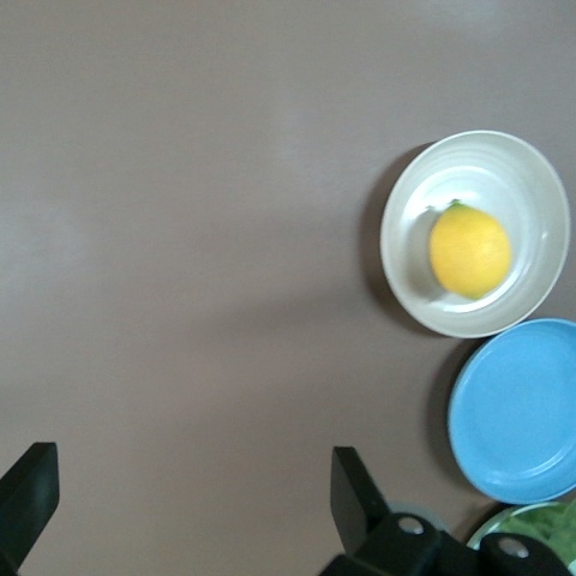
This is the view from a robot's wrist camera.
The lemon located at 469,249: offset from the fingertips, in the hand frame? Roughly is fine.
Answer: right by 227mm, up by 79mm and forward by 253mm
